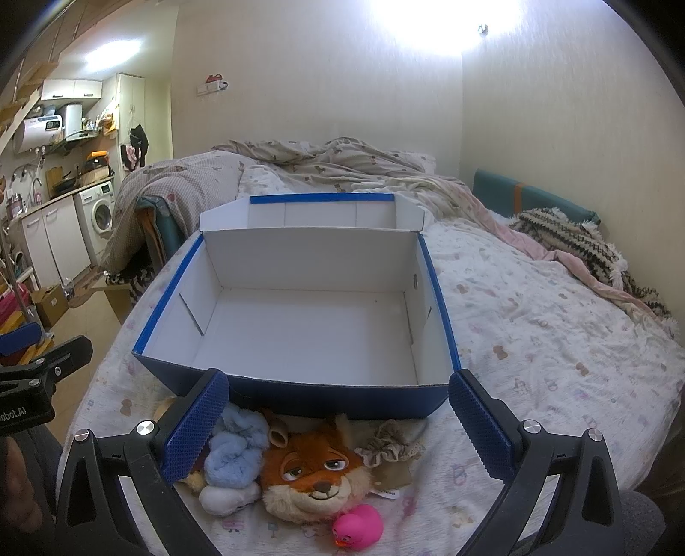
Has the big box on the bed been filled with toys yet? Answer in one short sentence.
No, the box is empty.
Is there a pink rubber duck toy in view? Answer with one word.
Yes
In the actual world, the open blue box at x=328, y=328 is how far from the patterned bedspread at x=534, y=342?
37.0 centimetres.
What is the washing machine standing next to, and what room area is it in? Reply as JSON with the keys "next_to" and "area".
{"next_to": "white cabinets", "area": "kitchen"}
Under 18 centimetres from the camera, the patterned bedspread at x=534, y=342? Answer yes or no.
No.
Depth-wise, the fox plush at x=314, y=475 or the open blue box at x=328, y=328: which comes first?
The fox plush.
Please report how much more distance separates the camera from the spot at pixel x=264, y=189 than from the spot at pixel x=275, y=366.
66.4 centimetres.
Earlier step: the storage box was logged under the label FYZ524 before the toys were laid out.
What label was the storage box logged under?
Label FYZ524
